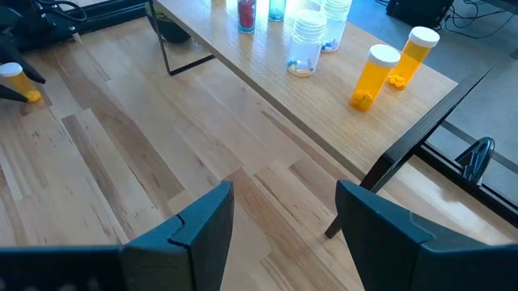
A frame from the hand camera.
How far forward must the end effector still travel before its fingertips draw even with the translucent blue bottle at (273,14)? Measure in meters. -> 0.299 m
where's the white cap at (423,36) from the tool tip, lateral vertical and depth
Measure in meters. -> 0.141 m to the right, 0.067 m up, 0.174 m forward
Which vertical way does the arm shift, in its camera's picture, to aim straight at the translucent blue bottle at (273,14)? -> Up
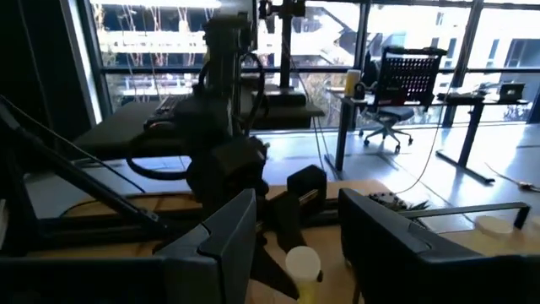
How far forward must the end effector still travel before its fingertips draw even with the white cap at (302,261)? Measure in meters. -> 0.071 m
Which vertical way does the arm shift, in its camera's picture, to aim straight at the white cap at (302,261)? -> Down
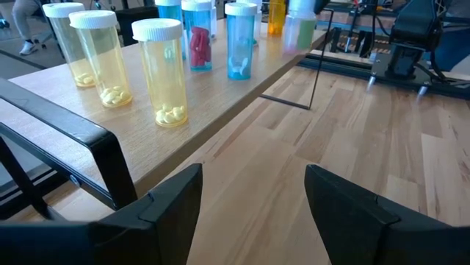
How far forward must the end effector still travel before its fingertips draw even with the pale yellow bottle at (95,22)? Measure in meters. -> 0.061 m
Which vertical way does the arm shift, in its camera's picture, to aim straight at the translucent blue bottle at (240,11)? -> Up
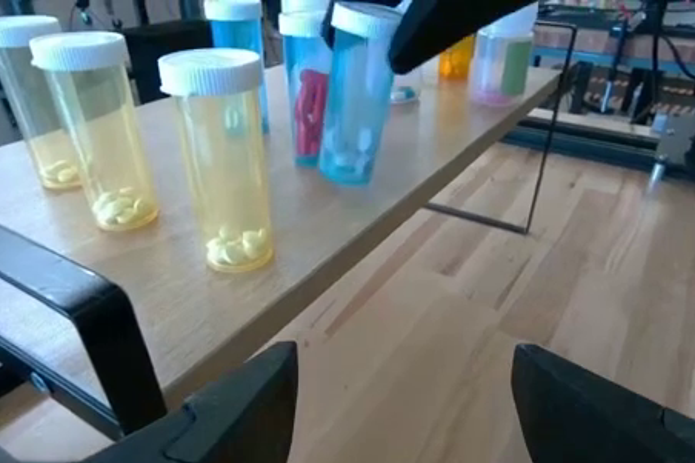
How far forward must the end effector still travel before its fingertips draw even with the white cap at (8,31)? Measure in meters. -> 0.094 m
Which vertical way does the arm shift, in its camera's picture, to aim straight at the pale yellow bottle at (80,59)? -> Up
